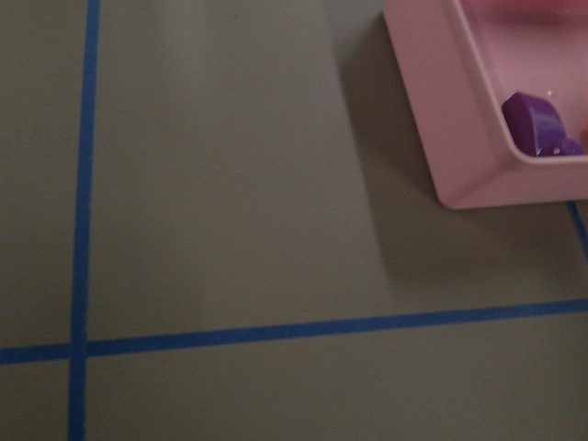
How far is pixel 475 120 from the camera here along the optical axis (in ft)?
1.013

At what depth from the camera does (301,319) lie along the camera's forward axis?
0.977 feet

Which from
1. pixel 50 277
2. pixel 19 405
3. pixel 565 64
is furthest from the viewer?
pixel 565 64

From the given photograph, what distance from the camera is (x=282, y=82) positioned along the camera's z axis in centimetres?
35.9

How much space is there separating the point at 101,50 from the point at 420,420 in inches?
14.34

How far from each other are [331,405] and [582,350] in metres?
0.201

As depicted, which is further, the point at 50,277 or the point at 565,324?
the point at 565,324

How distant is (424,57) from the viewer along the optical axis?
0.359 metres

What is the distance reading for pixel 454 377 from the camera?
30.0 cm

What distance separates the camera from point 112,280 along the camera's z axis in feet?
0.926

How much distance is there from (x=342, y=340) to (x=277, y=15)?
11.27 inches

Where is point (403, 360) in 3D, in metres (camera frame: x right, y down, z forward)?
(0.076, 0.096, 0.298)

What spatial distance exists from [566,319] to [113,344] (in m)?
0.331

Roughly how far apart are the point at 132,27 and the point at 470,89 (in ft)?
0.891

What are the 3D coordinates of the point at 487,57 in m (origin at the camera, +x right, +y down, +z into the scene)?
(0.185, -0.159, 0.409)

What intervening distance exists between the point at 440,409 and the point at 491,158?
0.176 m

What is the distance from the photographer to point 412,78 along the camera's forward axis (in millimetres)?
376

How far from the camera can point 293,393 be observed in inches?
10.97

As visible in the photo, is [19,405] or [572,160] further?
[572,160]

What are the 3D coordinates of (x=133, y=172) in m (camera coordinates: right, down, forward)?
(-0.116, -0.037, 0.309)

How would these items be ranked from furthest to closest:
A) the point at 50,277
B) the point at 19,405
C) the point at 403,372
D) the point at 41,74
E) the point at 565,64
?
the point at 565,64 → the point at 41,74 → the point at 403,372 → the point at 50,277 → the point at 19,405

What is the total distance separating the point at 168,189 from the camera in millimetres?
309

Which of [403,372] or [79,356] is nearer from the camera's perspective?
[79,356]
